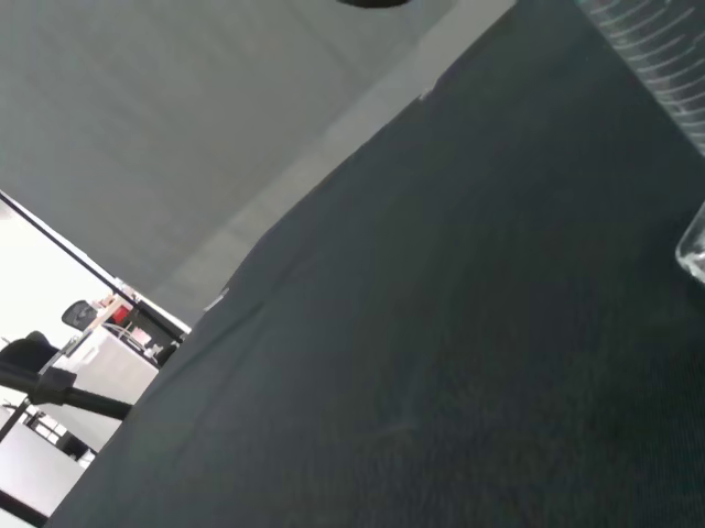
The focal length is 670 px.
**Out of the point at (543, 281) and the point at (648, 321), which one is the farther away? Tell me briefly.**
Farther: the point at (543, 281)

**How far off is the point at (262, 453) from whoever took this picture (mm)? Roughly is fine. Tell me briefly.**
It's about 307 mm away.

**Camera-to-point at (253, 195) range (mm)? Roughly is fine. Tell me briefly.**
Close to 2185 mm.

